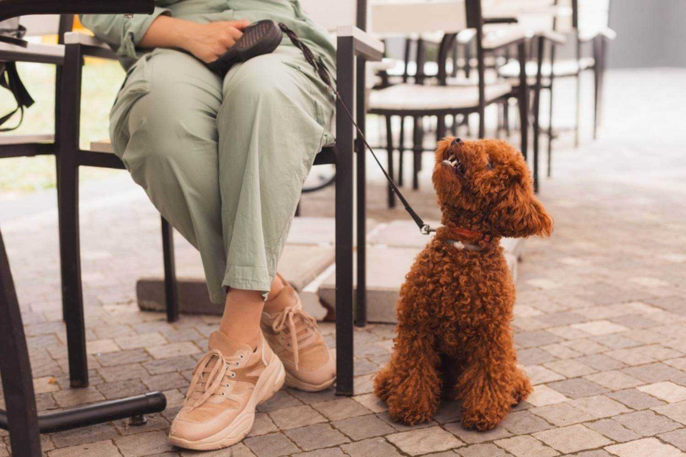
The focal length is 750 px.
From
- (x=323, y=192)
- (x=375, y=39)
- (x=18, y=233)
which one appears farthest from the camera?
(x=323, y=192)

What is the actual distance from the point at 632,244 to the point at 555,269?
63cm

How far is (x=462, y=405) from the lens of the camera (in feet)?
5.54

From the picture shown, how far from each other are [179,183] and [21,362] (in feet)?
1.83

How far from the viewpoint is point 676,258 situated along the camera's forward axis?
3.23m

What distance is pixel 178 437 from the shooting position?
158 centimetres

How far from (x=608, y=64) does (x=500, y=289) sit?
15.6m

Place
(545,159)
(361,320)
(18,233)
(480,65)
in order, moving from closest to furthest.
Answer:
(361,320) < (480,65) < (18,233) < (545,159)

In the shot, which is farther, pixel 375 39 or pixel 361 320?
pixel 361 320

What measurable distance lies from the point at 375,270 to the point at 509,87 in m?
1.62

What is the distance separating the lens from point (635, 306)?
2.58 m

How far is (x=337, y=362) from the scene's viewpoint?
186 centimetres

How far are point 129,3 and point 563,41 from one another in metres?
4.58

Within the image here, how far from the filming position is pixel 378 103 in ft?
11.6

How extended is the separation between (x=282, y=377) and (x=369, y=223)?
5.50 ft

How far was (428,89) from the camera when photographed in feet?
12.4

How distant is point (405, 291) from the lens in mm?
1685

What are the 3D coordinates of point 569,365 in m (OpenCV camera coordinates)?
(0.62, 0.38, 2.07)

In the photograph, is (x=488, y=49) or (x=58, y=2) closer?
(x=58, y=2)

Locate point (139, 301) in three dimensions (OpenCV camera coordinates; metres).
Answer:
(-0.72, 0.26, 2.65)

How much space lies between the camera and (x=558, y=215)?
4.13 m

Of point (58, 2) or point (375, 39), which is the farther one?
point (375, 39)

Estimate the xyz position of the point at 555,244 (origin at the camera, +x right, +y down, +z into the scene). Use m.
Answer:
(0.99, 0.08, 3.50)
